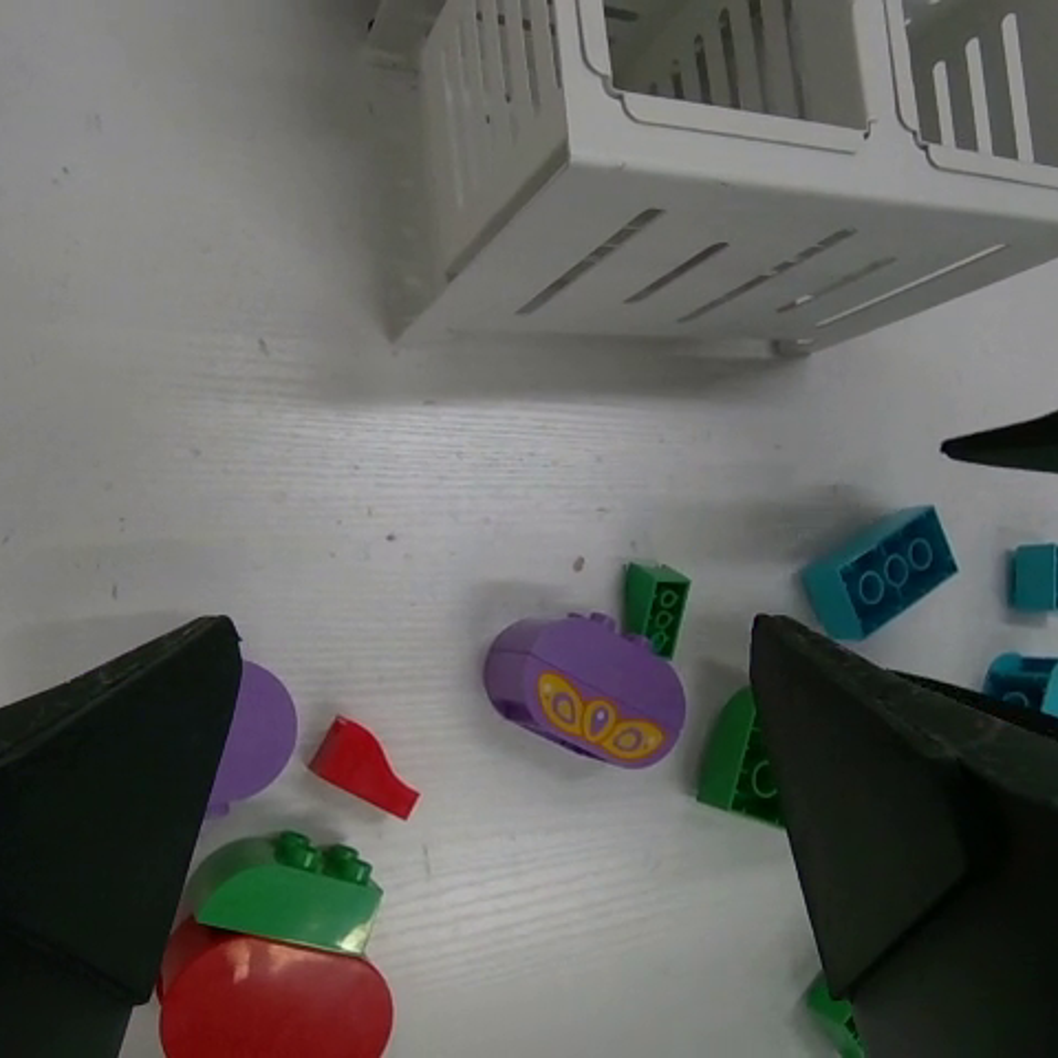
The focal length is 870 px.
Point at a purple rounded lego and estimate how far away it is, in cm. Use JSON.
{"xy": [583, 684], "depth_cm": 27.6}
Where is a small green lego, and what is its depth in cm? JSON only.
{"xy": [655, 589], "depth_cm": 30.7}
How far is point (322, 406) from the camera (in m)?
0.28
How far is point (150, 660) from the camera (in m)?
0.12
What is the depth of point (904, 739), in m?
0.09
